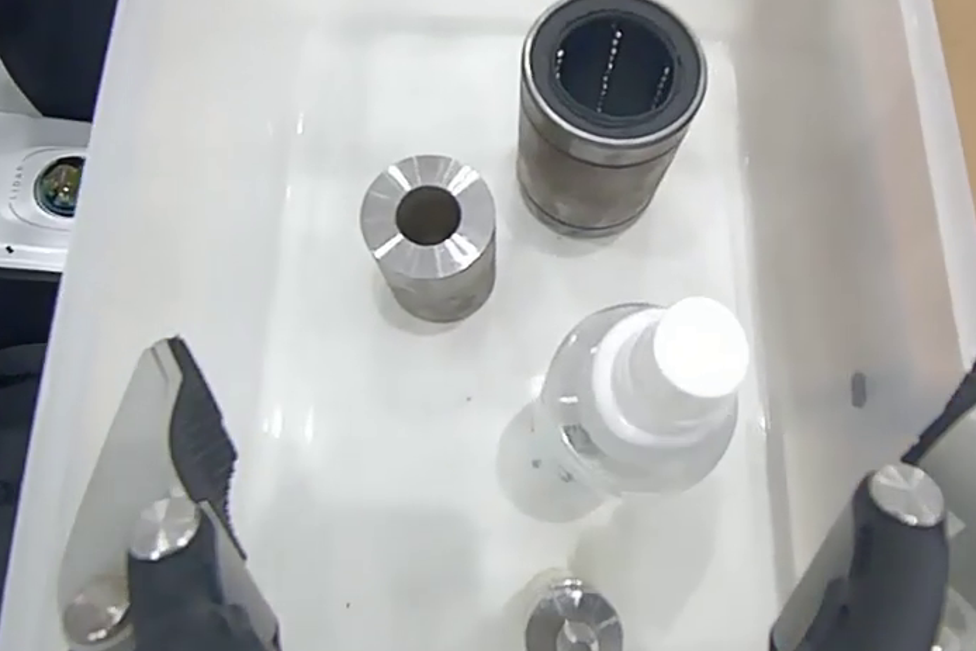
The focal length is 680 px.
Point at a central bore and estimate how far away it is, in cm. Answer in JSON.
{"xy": [429, 232], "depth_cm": 19.7}
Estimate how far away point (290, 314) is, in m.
0.226
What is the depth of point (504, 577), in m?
0.209
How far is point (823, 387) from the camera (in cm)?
20.2
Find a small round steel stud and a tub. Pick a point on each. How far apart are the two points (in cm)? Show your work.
Small round steel stud: at (570, 633), depth ≈ 16.0 cm
Tub: at (124, 142), depth ≈ 14.8 cm
Gap in the image plane ≈ 15.3 cm
Depth gap = 16.0 - 14.8 = 1.2 cm
Distance = sqrt(gap in the image plane^2 + depth gap^2) = sqrt(15.3^2 + 1.2^2) = 15.3 cm
